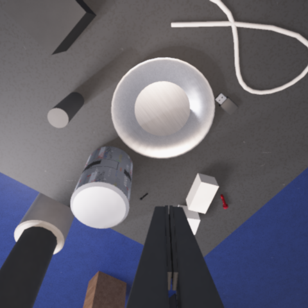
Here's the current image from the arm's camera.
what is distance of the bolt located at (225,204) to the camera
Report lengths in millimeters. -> 439
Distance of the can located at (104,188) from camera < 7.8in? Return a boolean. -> false
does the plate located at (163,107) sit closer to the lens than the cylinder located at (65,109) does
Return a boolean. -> false
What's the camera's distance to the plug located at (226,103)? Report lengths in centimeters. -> 35.5
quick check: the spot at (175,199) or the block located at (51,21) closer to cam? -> block located at (51,21)
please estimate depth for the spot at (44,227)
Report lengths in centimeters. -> 43.4
